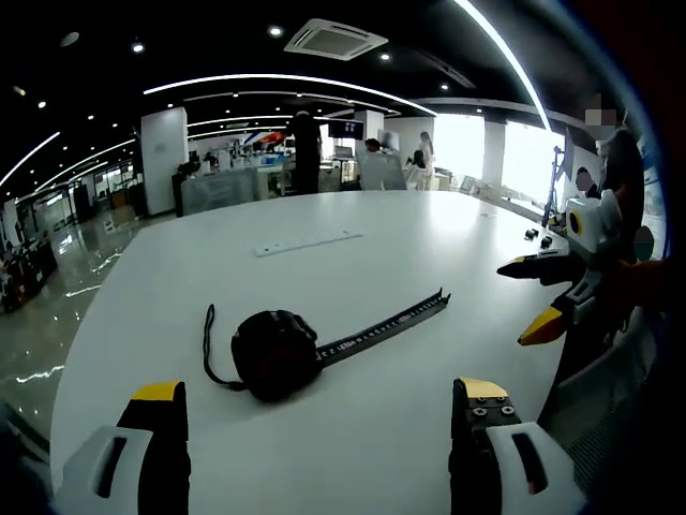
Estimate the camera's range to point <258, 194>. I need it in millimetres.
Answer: 1126 mm.
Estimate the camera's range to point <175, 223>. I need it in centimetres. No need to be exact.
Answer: 75 cm.
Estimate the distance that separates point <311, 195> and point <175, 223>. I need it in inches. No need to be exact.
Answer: 26 in.
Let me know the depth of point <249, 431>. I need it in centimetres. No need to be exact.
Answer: 17 cm.
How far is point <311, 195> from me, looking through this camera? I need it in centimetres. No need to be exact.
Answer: 108 cm.
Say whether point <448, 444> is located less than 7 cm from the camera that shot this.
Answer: No.
